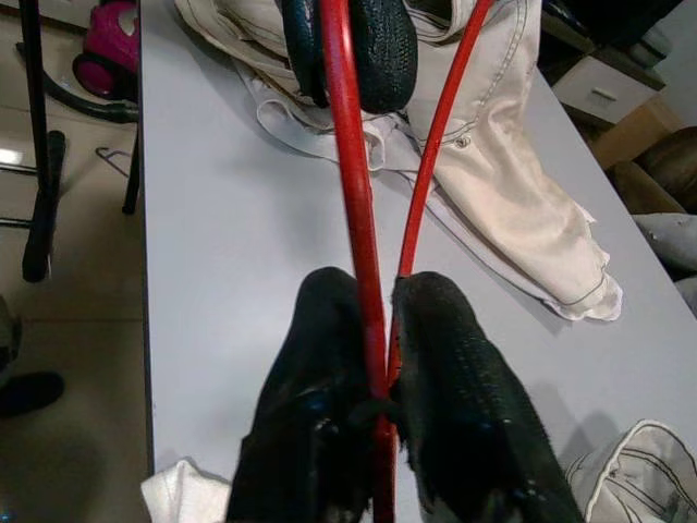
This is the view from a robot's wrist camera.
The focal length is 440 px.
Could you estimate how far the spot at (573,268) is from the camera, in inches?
Close to 16.3 inches.
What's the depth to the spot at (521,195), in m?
Looks like 0.420 metres.
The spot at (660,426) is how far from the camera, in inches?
Roughly 12.6 inches.
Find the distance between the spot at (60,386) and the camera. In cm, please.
The camera is 80.7 centimetres from the spot at (60,386).
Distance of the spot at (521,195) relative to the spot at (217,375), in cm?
I get 32.5 centimetres.
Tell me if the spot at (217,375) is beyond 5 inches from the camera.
Yep
